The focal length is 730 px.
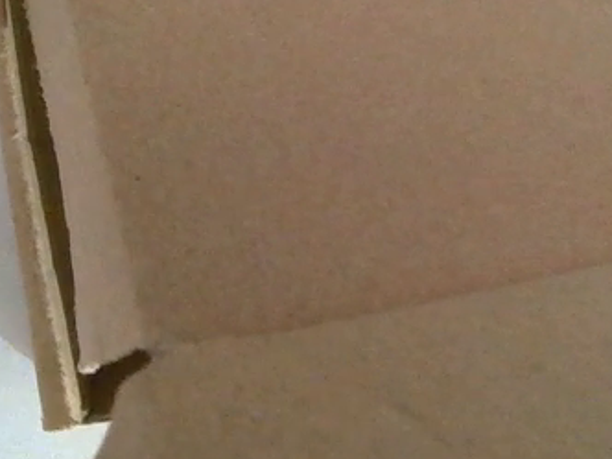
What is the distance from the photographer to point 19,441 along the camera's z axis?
0.561 ft

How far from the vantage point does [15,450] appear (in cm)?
17.1

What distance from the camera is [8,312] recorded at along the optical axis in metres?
0.169

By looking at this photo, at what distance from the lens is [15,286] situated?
0.170 metres

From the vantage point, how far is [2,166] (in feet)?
0.550
